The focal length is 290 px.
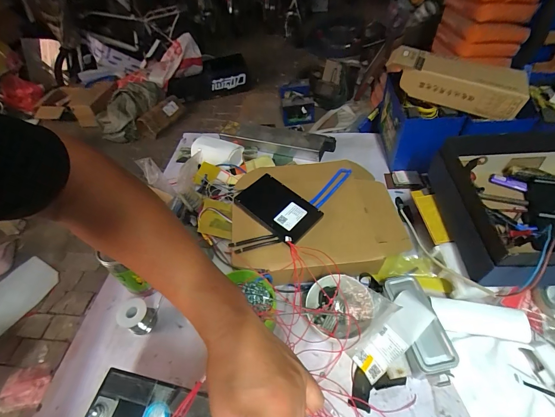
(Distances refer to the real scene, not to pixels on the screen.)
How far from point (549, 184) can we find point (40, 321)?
1.89 m

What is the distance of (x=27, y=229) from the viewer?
1720mm

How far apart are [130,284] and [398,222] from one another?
0.54 metres

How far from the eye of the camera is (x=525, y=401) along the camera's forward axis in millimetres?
433

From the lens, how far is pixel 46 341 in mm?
1305

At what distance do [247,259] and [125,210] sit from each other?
28.2cm

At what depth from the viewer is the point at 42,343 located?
1299 millimetres

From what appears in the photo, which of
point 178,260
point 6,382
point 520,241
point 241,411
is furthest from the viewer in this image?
point 6,382

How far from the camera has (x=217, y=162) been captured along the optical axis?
79.6 centimetres

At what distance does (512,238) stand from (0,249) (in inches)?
89.71

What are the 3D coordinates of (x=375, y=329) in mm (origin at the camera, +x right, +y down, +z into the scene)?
(156, 191, 468)

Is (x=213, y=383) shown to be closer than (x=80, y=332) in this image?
Yes

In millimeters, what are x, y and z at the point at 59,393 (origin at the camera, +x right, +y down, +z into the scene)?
(-375, 316, 505)

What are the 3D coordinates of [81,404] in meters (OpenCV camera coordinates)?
(-0.328, 0.326, 0.493)

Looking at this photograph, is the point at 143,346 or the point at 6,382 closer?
the point at 143,346

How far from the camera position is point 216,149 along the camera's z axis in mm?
799

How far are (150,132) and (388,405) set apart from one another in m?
2.25

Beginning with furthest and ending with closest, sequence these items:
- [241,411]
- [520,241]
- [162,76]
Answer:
[162,76]
[520,241]
[241,411]

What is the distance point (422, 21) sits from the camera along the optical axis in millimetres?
1982

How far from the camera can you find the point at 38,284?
149.4cm

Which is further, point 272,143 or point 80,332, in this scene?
point 272,143

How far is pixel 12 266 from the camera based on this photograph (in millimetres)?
1578

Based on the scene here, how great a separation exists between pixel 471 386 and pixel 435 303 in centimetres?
12.6
